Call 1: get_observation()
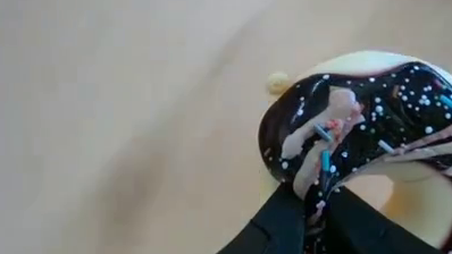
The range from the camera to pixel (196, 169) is 190 millimeters.
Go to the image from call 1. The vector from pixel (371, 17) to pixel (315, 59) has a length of 43 millimeters.
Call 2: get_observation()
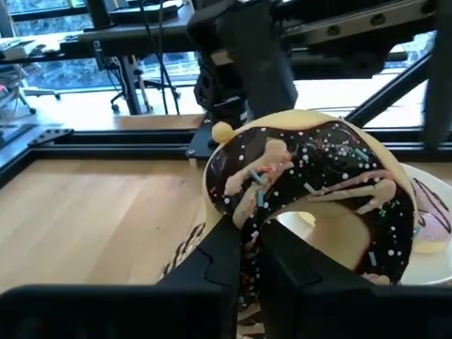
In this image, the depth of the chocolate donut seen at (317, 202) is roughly 97 millimeters.
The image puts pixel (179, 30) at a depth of 705 millimeters.
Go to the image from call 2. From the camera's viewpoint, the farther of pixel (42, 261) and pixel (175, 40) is pixel (175, 40).
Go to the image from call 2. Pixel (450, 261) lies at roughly 264 millimeters from the camera.
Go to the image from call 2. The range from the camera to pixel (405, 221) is 101 millimeters.
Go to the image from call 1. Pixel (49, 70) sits 188 millimeters from the camera.
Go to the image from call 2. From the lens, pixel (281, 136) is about 97 millimeters away.
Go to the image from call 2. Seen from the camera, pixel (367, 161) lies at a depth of 96 millimeters.
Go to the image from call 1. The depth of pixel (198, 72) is 194 millimeters.
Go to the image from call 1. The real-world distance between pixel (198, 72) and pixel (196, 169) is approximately 50 millimeters.
